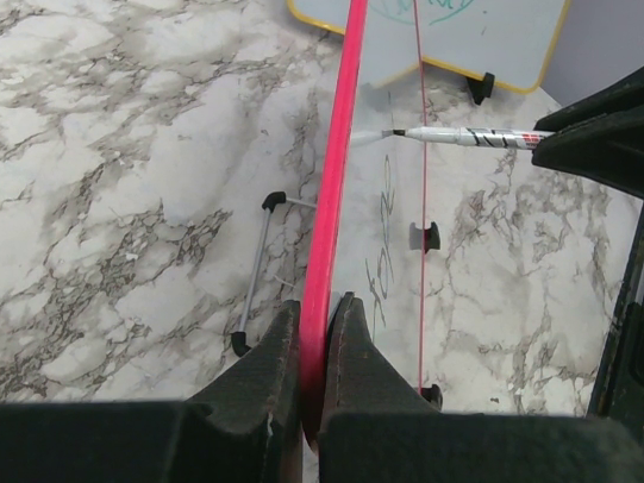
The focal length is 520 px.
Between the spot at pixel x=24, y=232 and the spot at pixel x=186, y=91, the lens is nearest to the spot at pixel x=24, y=232.
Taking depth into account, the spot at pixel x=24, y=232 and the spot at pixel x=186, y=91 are 19.6 centimeters apart.
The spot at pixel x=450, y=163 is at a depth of 59.1 centimeters.
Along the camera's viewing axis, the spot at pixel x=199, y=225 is 41.8 centimeters out.
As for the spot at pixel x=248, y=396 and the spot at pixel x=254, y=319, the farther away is the spot at pixel x=254, y=319.
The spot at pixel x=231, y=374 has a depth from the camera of 9.3 centimeters.
